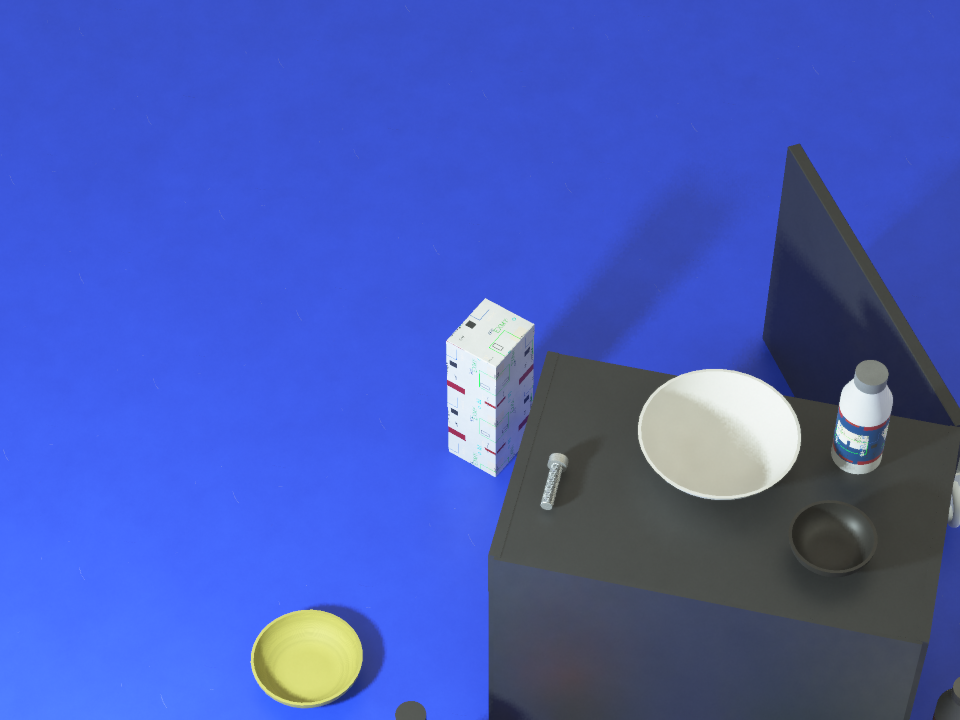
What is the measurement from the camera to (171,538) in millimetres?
2693

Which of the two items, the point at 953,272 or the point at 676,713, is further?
the point at 953,272

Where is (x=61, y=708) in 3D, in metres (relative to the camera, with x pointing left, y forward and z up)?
(0.432, 2.559, -0.360)

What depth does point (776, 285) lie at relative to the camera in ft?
9.073

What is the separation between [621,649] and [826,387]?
0.490 meters

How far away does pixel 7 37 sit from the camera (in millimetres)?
3184

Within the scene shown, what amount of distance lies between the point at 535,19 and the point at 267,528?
2.805 ft

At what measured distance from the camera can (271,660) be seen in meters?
2.585

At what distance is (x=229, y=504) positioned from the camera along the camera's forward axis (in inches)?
107.11

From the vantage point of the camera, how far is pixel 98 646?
260.6cm

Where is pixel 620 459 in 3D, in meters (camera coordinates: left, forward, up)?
(-0.134, 2.356, -0.095)

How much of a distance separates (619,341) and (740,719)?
1.978 feet

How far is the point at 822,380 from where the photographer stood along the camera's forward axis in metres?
2.704

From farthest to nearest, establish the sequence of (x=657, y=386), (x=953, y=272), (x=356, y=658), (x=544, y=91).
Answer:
1. (x=544, y=91)
2. (x=953, y=272)
3. (x=356, y=658)
4. (x=657, y=386)

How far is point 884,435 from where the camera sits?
2312 millimetres

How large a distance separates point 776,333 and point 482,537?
0.418m

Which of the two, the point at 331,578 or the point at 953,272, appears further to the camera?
the point at 953,272

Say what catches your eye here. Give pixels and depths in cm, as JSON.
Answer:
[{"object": "bowl", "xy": [719, 434], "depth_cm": 236.9}]
